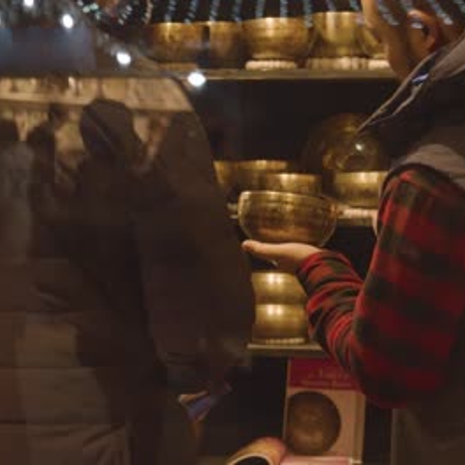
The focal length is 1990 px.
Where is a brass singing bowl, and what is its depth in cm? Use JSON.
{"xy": [286, 217], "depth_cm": 302.1}
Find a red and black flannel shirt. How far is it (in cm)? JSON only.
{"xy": [398, 289], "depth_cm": 241.1}
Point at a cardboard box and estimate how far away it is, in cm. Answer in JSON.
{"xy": [323, 413], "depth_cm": 361.5}
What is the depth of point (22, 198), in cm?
247.6
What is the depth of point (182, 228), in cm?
246.2
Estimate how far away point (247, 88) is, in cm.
376.3
